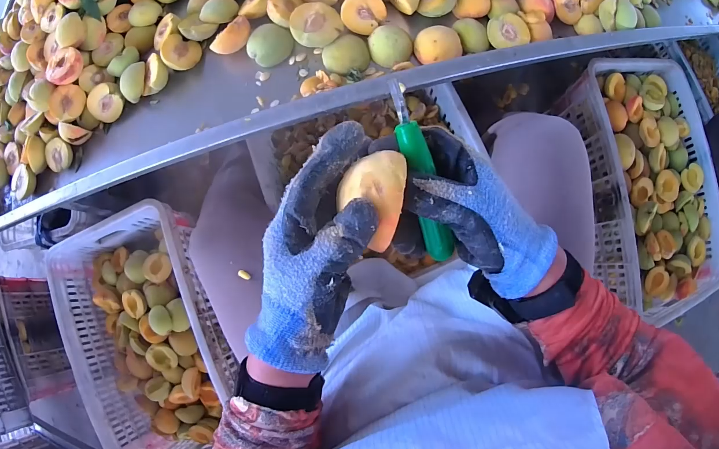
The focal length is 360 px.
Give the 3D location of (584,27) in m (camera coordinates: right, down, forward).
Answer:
(0.372, -0.292, 0.415)

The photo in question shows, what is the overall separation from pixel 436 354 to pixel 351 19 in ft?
1.322

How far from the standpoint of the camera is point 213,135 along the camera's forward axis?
0.370 metres

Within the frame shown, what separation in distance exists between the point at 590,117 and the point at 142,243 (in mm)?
1001

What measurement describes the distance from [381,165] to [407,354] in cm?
20.2

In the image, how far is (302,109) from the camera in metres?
0.373

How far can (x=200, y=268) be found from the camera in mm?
469

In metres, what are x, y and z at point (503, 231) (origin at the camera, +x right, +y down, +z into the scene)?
(0.098, 0.006, 0.227)

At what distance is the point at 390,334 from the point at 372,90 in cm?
26.7

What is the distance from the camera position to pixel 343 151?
0.757 feet

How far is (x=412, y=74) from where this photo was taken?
1.242 feet

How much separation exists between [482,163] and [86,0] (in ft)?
2.038

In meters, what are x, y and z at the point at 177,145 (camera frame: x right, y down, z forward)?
(-0.212, -0.090, 0.371)

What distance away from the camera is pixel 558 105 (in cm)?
73.7

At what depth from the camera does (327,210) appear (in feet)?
0.773

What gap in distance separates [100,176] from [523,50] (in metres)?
0.577

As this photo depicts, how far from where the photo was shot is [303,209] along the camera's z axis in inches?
9.00

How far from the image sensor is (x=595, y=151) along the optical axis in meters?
0.606
